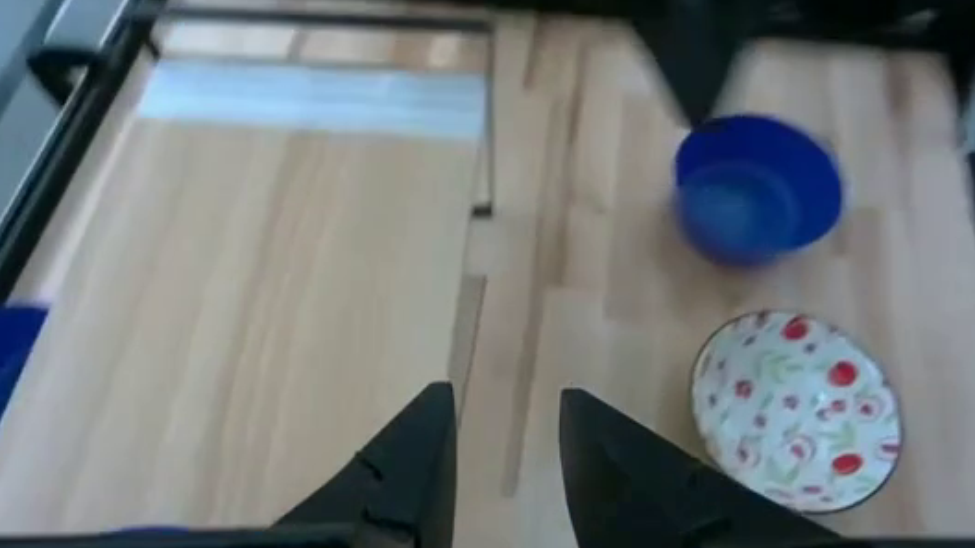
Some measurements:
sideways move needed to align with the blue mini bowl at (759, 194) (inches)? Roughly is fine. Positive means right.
9
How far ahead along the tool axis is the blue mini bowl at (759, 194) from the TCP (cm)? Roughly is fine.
37
